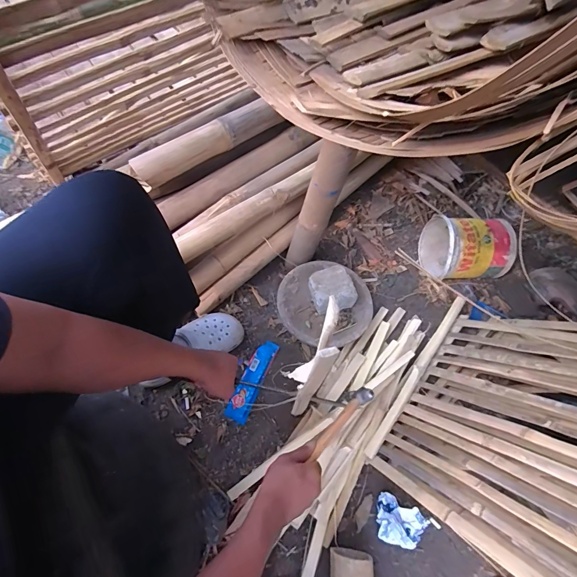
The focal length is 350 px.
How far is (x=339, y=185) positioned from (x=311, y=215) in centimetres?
10.3

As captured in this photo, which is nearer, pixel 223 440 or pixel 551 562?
pixel 551 562

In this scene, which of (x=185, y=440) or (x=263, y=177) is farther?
(x=263, y=177)

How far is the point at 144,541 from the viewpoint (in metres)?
0.546

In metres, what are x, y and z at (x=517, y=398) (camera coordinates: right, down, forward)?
(0.449, 0.216, 0.685)

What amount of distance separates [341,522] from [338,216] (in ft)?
2.717

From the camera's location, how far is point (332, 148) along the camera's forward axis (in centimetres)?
68.0

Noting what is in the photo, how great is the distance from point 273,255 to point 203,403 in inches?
17.04

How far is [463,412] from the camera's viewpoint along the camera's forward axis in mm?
727

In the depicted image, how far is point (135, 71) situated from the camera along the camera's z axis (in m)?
0.682

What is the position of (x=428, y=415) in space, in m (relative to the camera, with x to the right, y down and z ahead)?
(0.313, 0.284, 0.781)

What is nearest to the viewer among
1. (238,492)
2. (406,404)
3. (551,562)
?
(551,562)

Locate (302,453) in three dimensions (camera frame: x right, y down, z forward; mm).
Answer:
(22, 259, 545)

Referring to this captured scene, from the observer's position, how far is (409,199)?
116.5 centimetres

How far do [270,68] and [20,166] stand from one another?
39.95 inches

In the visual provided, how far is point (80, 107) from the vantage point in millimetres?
681

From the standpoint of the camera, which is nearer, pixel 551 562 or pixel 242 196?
pixel 551 562

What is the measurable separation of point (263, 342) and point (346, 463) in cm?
34.3

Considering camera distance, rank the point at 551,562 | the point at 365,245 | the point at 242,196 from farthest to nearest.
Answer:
the point at 365,245 → the point at 242,196 → the point at 551,562

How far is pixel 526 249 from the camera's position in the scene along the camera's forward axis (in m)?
1.140

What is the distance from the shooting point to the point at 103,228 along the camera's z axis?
0.523 m

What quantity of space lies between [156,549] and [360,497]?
0.423m

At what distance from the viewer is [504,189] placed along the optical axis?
49.63 inches
